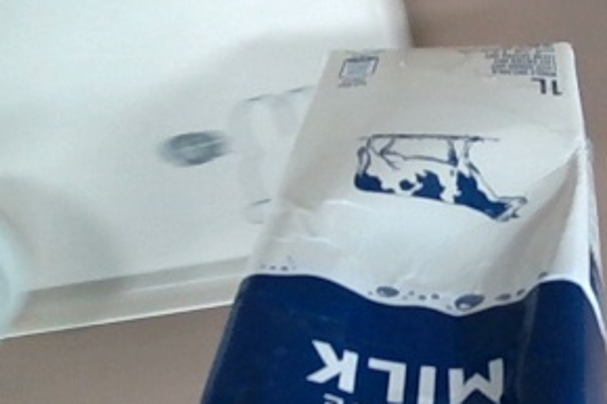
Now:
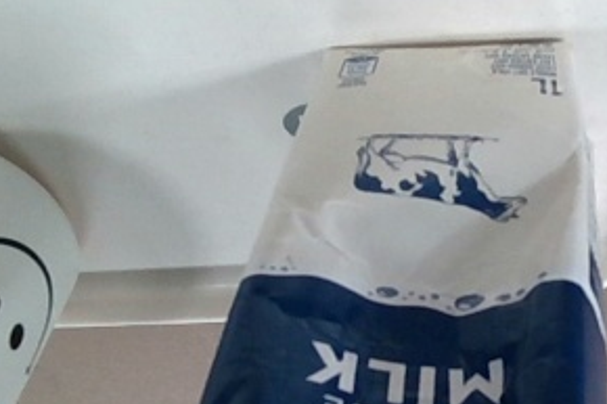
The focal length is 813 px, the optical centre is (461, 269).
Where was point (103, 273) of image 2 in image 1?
[49, 289]
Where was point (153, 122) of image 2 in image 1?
[74, 160]
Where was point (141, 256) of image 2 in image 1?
[77, 273]
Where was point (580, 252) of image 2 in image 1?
moved
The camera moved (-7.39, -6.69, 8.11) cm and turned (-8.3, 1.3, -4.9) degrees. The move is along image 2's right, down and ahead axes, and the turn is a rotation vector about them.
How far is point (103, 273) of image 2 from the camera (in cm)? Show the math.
Same point in image 1: (49, 289)
Lens distortion: small
Corrected for the turn = (49, 289) rotated by (8.3, -1.3, 4.9) degrees = (26, 133)
Shift in y = 133 − 273 = -140 px
Pixels from centre = 133 − 269 = -136 px
Depth = (focal length × move down − pixels from centre × move ahead) / shift = (813 × (-6.69) − (-136) × 8.11) / (-140) = (-5438.97 − (-1102.96)) / (-140) = -4336.01 / (-140) = 31.0 cm
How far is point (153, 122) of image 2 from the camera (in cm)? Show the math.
Same point in image 1: (74, 160)
Lens distortion: small
Corrected for the turn = (74, 160) rotated by (8.3, -1.3, 4.9) degrees = (54, -1)
Shift in y = -1 − 122 = -123 px
Pixels from centre = -1 − 269 = -270 px
Depth = (focal length × move down − pixels from centre × move ahead) / shift = (813 × (-6.69) − (-270) × 8.11) / (-123) = (-5438.97 − (-2189.7)) / (-123) = -3249.27 / (-123) = 26.4 cm
